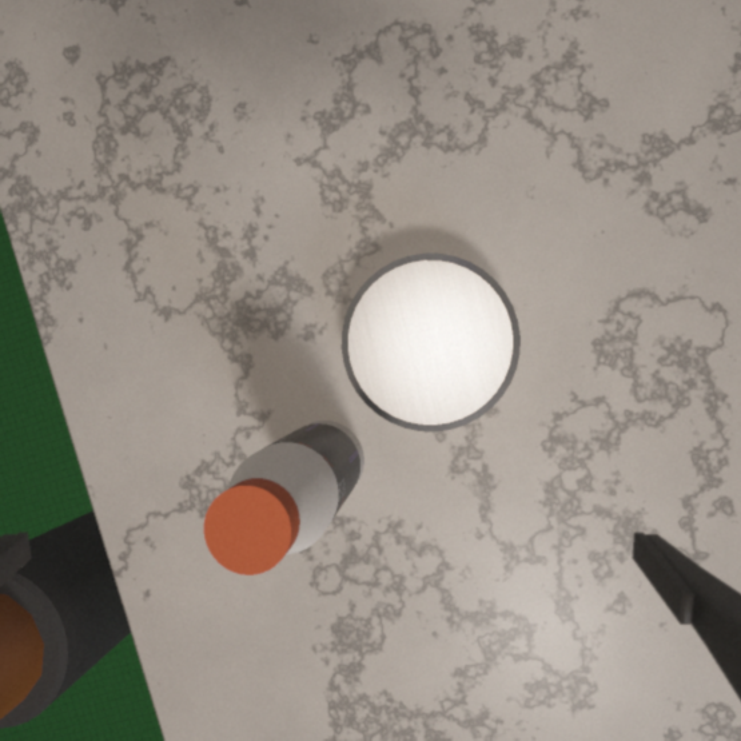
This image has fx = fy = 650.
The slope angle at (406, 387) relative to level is 0 deg.
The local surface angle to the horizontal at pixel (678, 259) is 0 deg.
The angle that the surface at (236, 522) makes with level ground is 0 deg.
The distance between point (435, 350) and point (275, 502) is 4.8 inches.
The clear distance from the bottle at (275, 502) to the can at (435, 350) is 0.8 inches.
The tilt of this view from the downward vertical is 7 deg.
